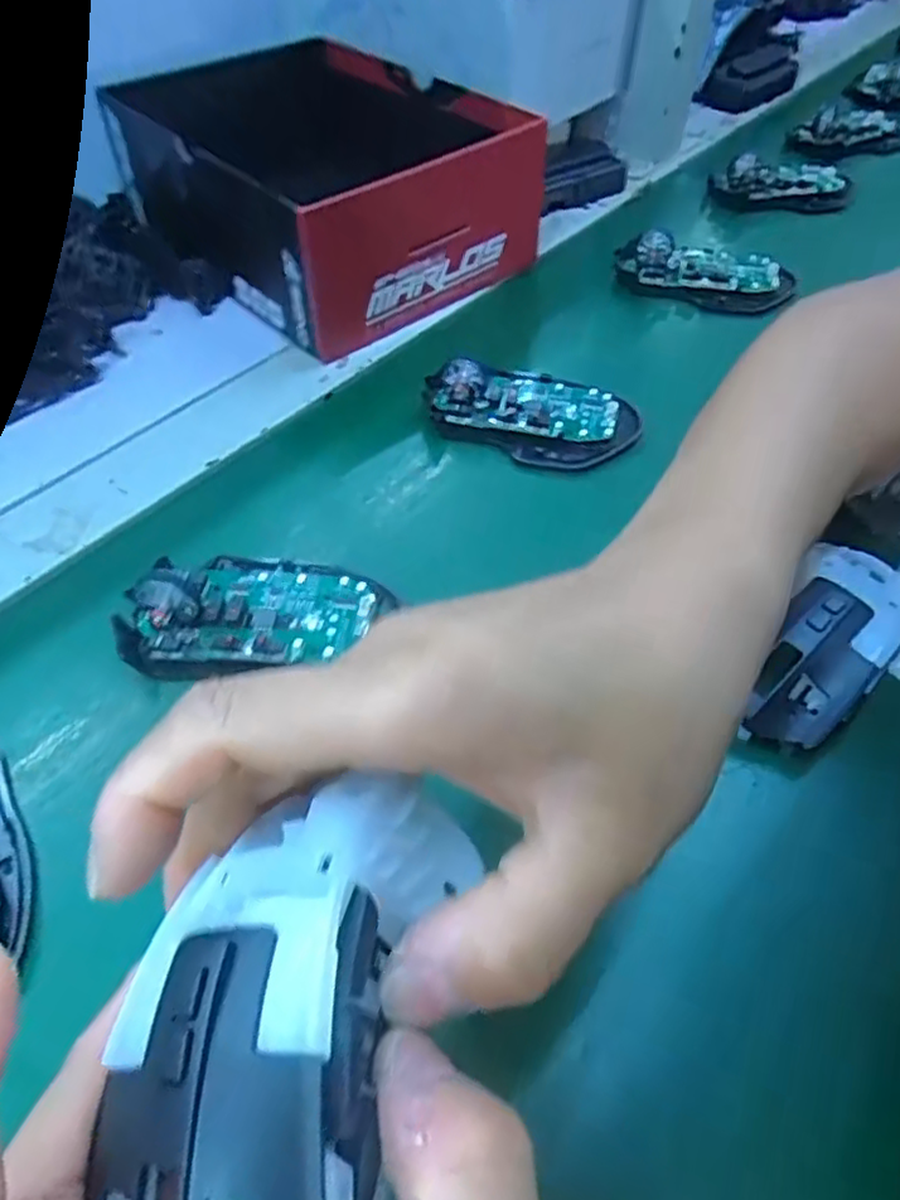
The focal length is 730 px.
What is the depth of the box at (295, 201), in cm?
50.7
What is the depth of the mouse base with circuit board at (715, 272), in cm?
49.3
